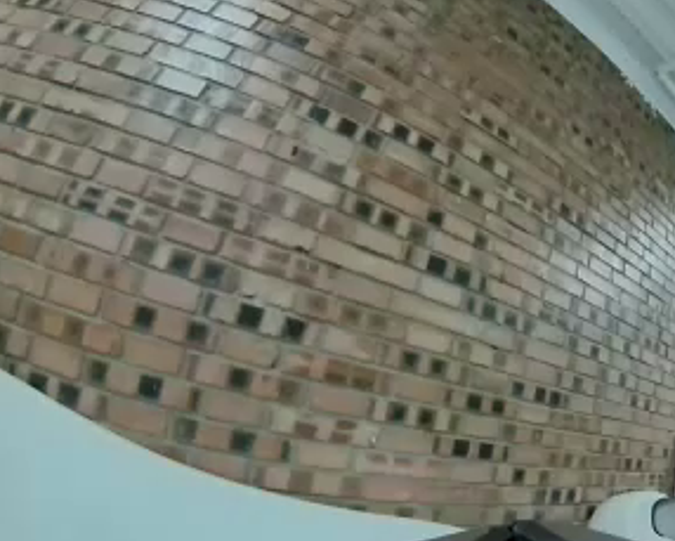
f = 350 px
Between the point at (258, 232) and the point at (598, 34), the more distant from the lens is the point at (598, 34).
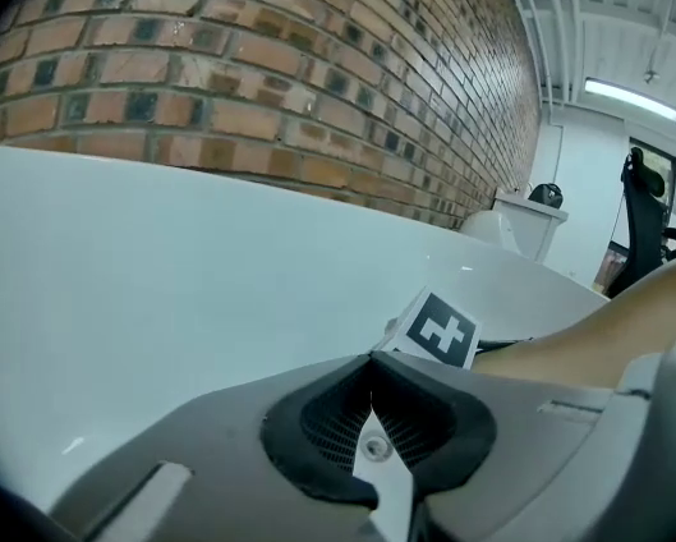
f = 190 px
Between the point at (459, 343) and the point at (525, 183), the more distant from the lens is the point at (525, 183).
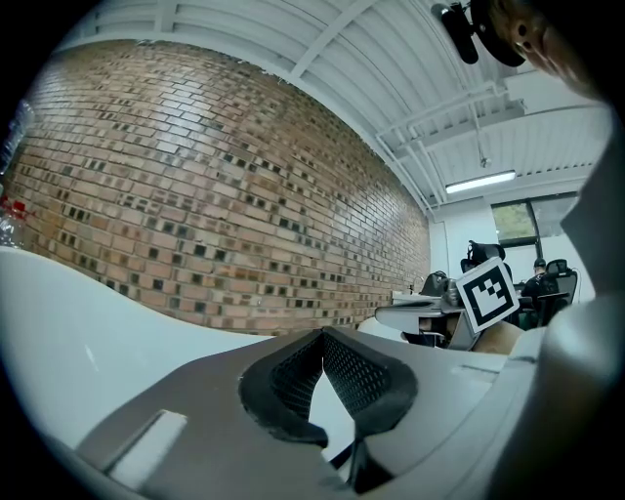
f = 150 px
Between the point at (392, 228) and the point at (418, 254), the more distant from the lens is the point at (418, 254).
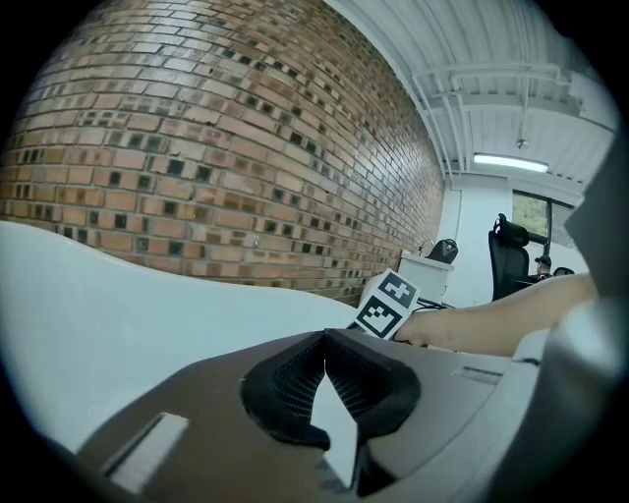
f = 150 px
Between the point at (210, 132) and the point at (299, 299), the more distant from the lens is the point at (299, 299).
